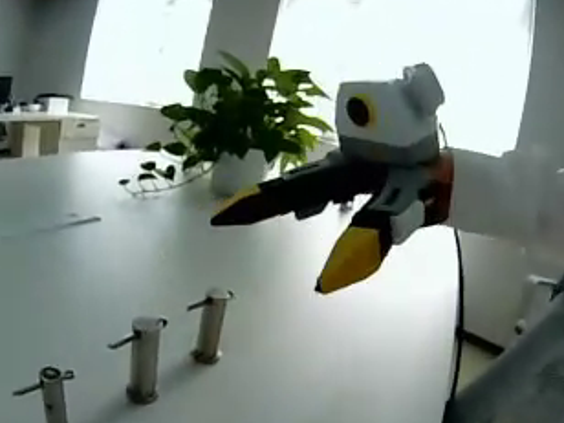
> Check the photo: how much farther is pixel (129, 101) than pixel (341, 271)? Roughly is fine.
11 feet.
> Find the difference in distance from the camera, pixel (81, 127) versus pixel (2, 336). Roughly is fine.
9 feet.
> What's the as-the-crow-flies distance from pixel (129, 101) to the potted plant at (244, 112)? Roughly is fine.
10 feet.
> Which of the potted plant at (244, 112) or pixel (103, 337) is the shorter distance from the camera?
Pixel (103, 337).
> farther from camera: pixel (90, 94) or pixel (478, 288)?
Pixel (90, 94).
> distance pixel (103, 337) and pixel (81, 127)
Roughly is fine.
10 feet.
